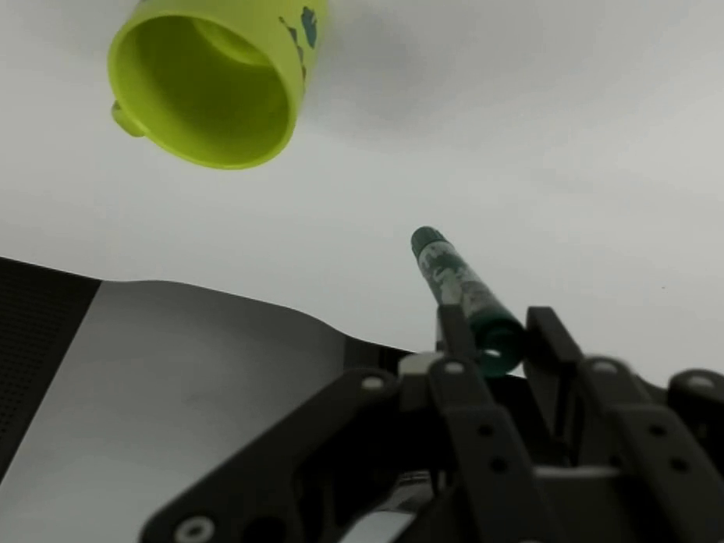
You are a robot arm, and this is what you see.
How far away from the viewer does the surface at 28,123 sit? Answer in millimetres.
Close to 424 millimetres.
Check whether the distance from the camera to the green marker seen at 458,275 exceeds 490 millimetres. Reply YES or NO.
NO.
Is the surface at 435,527 in front of the mug seen at 214,87, as seen from the camera? Reply YES or NO.
YES.
Could you estimate how far the surface at 163,350 is from the camera? Answer in millimetres.
Its depth is about 896 millimetres.
Please determine whether the surface at 667,442 is closer to the camera than the surface at 128,500. Reply YES or NO.
YES.
